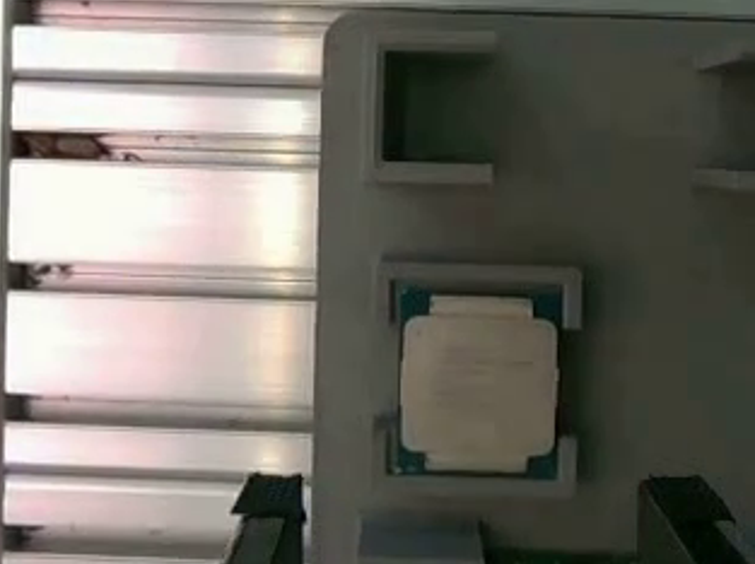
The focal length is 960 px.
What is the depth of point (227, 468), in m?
0.286
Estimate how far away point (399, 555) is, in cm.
25.7
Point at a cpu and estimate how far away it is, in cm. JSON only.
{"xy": [478, 384], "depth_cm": 26.2}
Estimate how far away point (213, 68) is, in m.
0.284
